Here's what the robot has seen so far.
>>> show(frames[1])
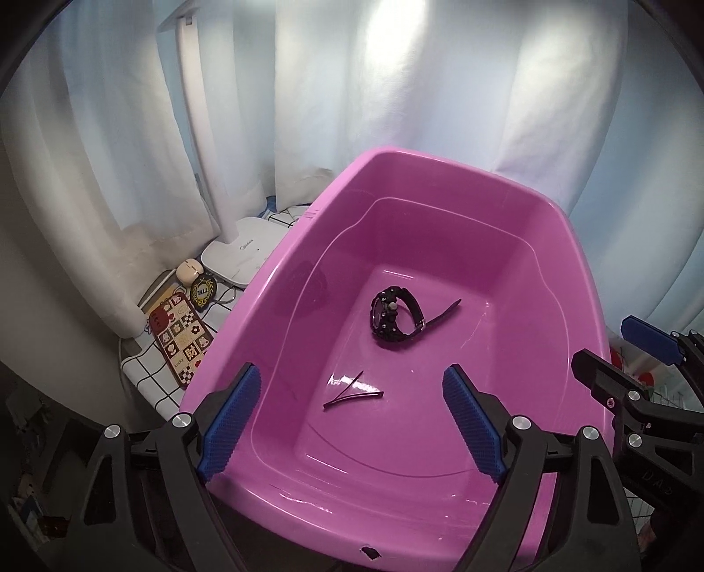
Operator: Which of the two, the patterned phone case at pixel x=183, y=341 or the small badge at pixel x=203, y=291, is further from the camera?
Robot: Farther: the small badge
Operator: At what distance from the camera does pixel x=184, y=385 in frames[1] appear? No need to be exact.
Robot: About 29 centimeters from the camera.
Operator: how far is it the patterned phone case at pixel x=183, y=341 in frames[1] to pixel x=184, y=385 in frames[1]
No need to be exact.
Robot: Approximately 7 centimeters.
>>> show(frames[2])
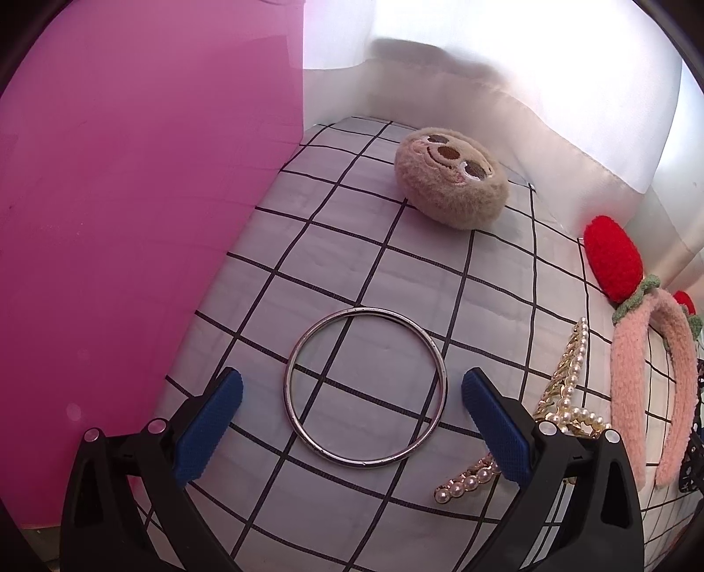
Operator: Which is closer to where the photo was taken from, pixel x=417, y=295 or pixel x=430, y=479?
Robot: Pixel x=430, y=479 is nearer.
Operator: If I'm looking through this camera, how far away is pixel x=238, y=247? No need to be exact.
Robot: The camera is 15 centimeters from pixel x=238, y=247.
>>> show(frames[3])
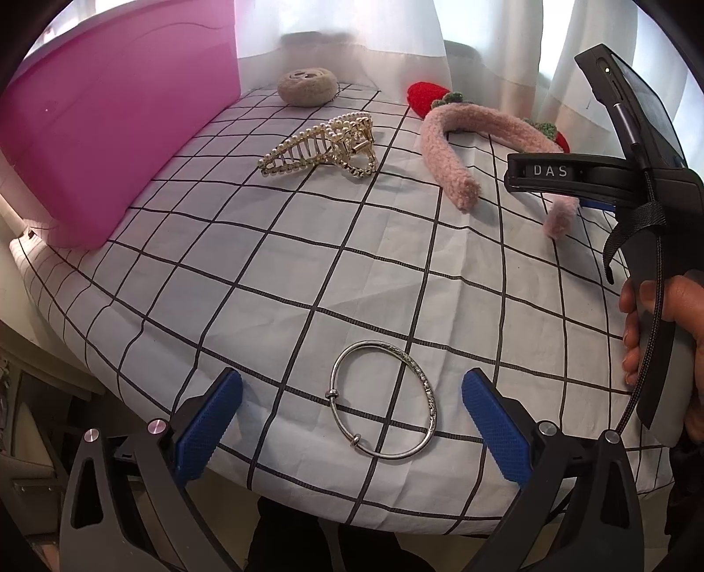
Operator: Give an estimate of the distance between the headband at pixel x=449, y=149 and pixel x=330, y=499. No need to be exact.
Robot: Looks like 22 centimeters.
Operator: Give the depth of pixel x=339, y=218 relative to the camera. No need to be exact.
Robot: Roughly 16 centimeters.
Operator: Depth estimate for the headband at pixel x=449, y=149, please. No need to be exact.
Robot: Roughly 17 centimeters from the viewpoint.
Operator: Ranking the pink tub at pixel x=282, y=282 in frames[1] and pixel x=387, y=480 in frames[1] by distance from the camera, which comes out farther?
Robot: Pixel x=387, y=480 in frames[1] is more distant.
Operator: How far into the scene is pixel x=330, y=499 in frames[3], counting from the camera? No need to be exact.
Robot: Somewhere near 9 centimeters.
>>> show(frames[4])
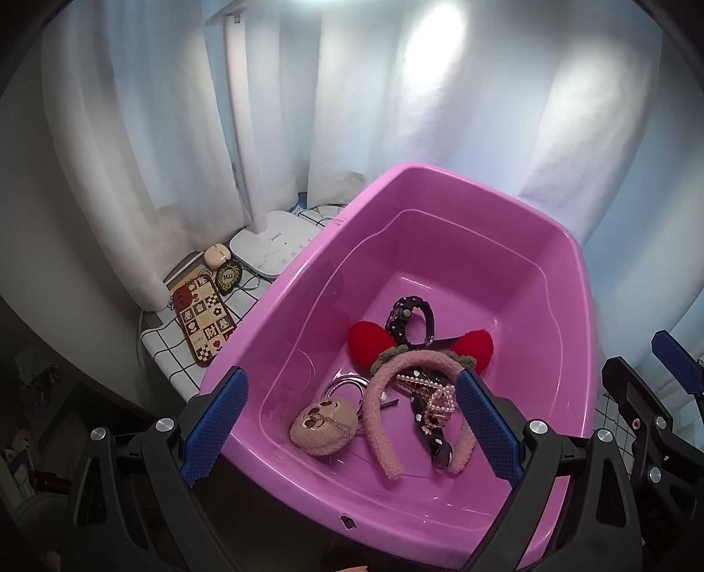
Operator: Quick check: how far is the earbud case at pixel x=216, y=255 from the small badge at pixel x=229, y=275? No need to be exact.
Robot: Somewhere around 5 centimeters.
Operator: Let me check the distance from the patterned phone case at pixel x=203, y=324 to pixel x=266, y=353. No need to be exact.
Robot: Close to 25 centimeters.
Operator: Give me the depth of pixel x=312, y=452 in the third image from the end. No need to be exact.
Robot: Somewhere near 10 centimeters.
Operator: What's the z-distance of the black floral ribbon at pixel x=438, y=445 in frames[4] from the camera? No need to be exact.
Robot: It's roughly 26 centimeters from the lens.
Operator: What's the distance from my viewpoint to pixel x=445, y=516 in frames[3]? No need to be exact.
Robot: Roughly 8 centimeters.
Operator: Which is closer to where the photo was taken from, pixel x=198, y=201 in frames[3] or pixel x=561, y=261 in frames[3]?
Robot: That's pixel x=561, y=261 in frames[3].
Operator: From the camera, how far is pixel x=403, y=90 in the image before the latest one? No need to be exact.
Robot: 25 centimeters from the camera.
